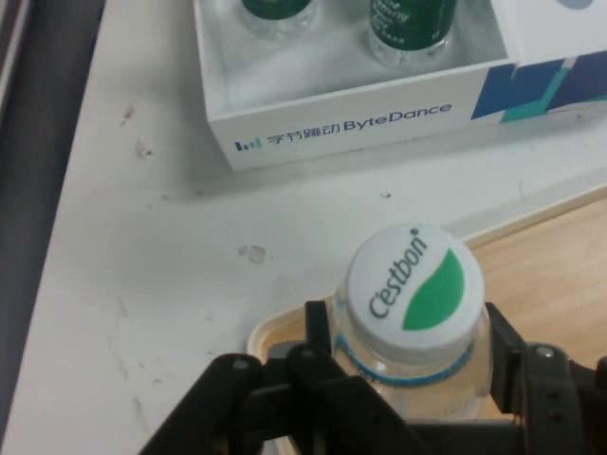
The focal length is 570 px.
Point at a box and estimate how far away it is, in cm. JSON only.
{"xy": [253, 87], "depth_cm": 46.1}
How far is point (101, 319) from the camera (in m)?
0.414
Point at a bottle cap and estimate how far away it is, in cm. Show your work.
Location: (413, 283)
Endpoints: (415, 225), (415, 363)
Size in the image = 363 - 225 = 138 px
Physical size ≈ 3.5 cm
Distance = focal length * physical size / size in the image = 570 * 3.5 / 138 = 14.5 cm
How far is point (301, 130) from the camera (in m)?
0.395
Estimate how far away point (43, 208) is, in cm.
78.7
